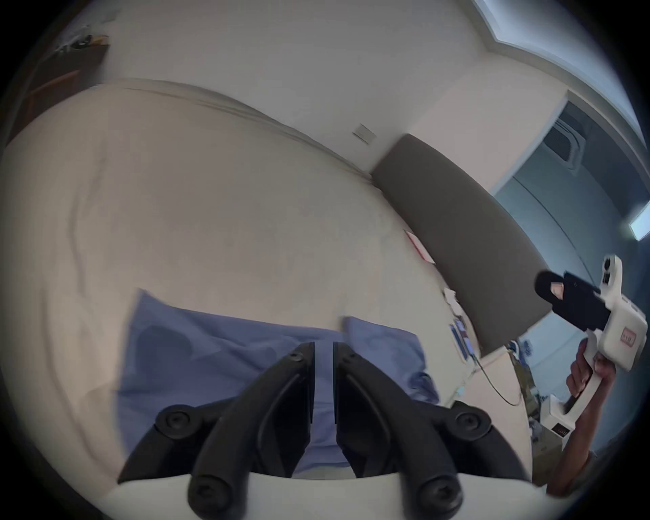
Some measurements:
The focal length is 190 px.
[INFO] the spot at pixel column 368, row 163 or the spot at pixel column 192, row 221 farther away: The spot at pixel column 368, row 163
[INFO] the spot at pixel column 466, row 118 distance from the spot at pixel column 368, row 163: 0.88 m
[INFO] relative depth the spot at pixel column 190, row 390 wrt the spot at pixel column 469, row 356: -0.42 m
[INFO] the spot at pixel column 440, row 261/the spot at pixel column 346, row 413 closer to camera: The spot at pixel column 346, row 413
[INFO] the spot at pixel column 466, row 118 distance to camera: 0.86 m
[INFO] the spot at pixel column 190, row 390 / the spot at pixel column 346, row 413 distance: 0.13 m
